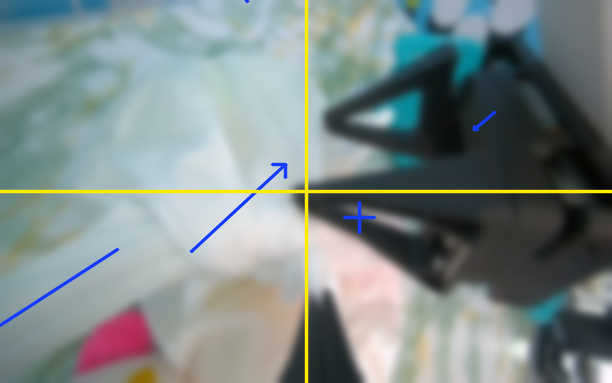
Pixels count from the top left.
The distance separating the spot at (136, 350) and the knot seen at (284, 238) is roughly 15.3 centimetres.
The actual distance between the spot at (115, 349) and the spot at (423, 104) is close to 24.2 centimetres.
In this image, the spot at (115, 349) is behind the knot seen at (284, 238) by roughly 5.1 centimetres.
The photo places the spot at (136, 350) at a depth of 14.8 centimetres.
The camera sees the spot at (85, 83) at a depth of 20.9 centimetres.
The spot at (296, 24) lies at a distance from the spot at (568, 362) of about 68.4 centimetres.
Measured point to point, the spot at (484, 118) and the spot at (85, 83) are 32.2 centimetres apart.
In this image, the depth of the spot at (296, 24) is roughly 35.3 centimetres.
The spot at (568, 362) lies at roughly 35.2 centimetres from the camera.
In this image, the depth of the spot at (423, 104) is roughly 11.9 centimetres.
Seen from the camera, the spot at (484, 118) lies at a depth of 7.3 centimetres.
